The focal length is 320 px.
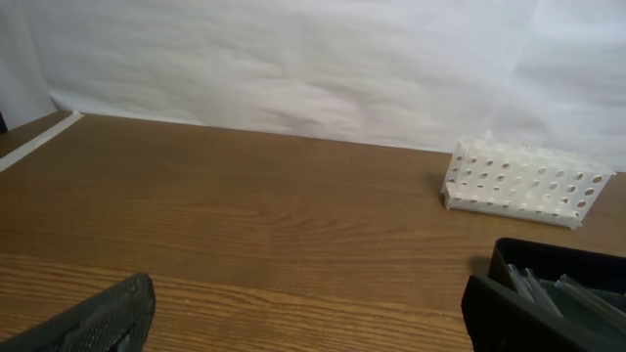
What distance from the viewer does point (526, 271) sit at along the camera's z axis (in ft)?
1.111

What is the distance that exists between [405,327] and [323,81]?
438 mm

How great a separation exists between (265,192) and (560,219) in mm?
420

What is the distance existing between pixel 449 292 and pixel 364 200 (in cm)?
17.3

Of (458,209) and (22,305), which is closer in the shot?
(22,305)

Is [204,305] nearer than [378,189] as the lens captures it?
Yes

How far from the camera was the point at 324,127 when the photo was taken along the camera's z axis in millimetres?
631

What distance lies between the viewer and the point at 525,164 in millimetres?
426

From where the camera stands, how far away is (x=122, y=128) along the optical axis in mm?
616

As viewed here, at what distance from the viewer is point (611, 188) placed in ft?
1.813

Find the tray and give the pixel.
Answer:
(558,251)

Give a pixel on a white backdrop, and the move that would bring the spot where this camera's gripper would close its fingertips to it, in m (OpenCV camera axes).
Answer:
(293, 60), offset (-0.022, -0.247, 0.477)

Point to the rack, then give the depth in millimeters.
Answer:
(522, 181), 437 millimeters

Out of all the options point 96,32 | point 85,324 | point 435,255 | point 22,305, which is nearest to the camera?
point 85,324

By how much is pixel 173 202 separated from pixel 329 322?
10.19 inches

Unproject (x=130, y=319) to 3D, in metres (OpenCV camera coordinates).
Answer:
(-0.049, 0.039, 0.087)

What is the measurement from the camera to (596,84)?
21.22 inches

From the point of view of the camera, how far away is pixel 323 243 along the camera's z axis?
1.228ft

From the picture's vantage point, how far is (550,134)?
58.8cm

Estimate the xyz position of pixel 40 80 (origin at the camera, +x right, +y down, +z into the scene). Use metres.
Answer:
(-0.538, -0.195, 0.637)
